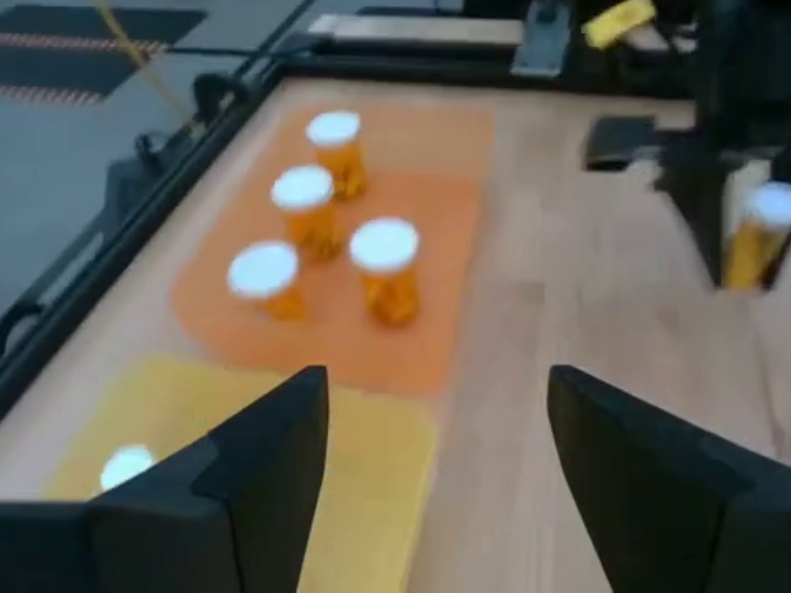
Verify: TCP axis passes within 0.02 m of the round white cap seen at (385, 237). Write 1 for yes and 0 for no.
0
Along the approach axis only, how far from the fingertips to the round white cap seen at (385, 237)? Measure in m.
0.255
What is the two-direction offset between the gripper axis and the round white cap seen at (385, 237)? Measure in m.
left: 0.016, then down: 0.029
